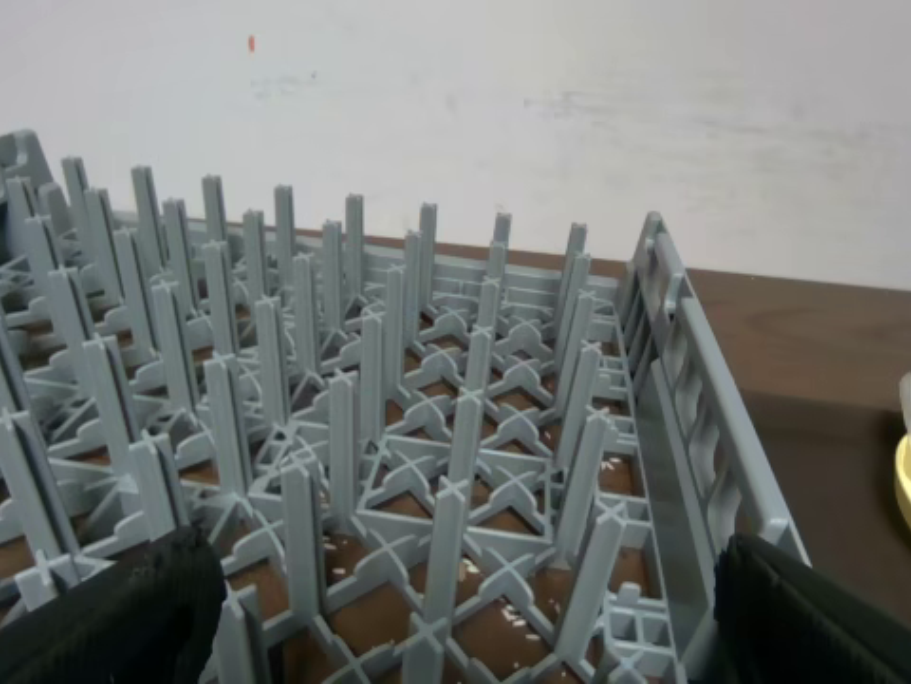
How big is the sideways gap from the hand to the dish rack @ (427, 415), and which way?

About 2 cm left.

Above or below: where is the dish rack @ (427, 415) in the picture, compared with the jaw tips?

The dish rack @ (427, 415) appears above the jaw tips in the picture.

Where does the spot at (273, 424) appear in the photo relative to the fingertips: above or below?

In the photo, the spot at (273, 424) is above the fingertips.

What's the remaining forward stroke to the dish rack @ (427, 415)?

About 23 cm along the axis.

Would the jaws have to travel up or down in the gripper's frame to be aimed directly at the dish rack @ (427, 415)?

It's down.

